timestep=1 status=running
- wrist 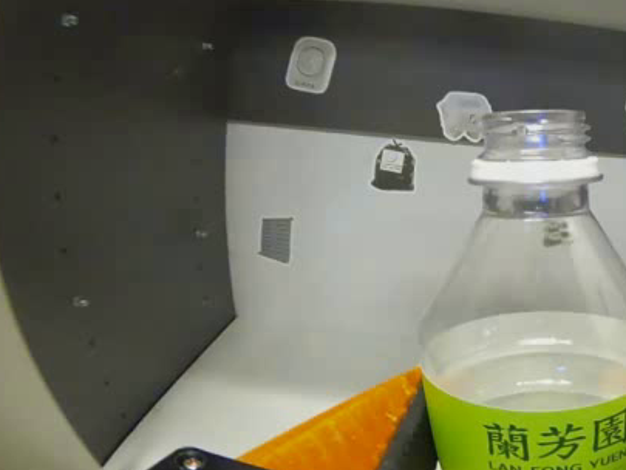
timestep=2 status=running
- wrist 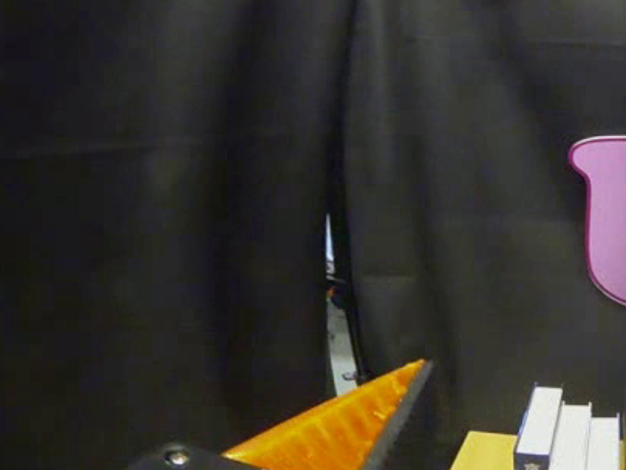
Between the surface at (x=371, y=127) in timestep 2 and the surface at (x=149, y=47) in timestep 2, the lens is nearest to the surface at (x=149, y=47) in timestep 2.
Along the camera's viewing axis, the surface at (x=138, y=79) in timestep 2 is 39.6 centimeters out.
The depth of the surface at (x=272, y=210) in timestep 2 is 57.7 centimeters.
